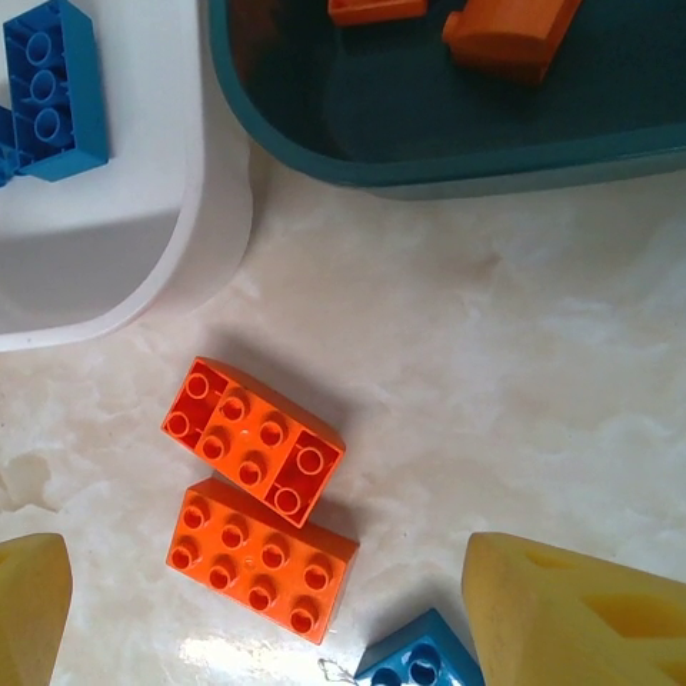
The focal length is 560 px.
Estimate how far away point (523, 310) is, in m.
0.181
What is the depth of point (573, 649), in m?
0.063
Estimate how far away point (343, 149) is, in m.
0.199
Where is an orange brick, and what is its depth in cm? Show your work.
Position in the image: (232, 546)
Endpoints: (179, 522), (339, 594)
Apparent size = sqrt((339 - 179)^2 + (594 - 522)^2) = 175 px
Physical size: about 6.1 cm
Distance = focal length * physical size / apparent size = 560 * 6.1 / 175 = 19.5 cm
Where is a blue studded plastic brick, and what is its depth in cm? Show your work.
Position in the image: (52, 49)
Endpoints: (10, 95), (100, 85)
Apparent size = sqrt((100 - 10)^2 + (95 - 85)^2) = 91 px
Physical size: about 3.7 cm
Distance = focal length * physical size / apparent size = 560 * 3.7 / 91 = 22.8 cm
